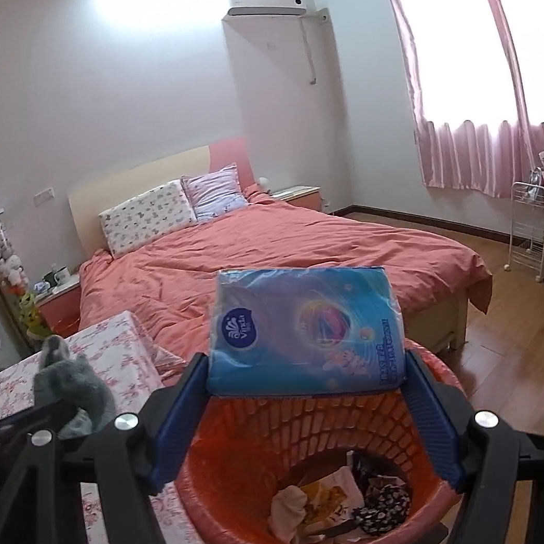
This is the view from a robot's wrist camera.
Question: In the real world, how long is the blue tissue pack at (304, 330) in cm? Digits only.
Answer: 7.3

